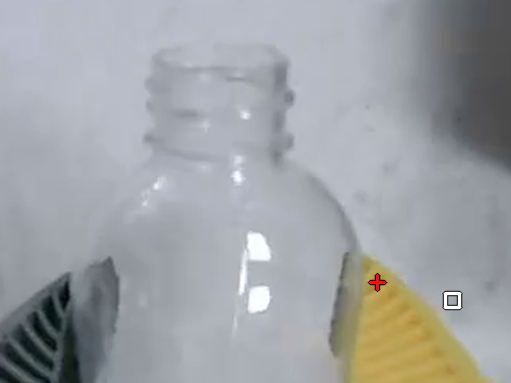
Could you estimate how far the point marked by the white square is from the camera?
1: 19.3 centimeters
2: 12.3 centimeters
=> 1
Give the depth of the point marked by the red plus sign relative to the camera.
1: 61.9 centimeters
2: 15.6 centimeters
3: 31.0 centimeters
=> 2
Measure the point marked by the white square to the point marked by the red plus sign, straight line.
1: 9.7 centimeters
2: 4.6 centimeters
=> 2
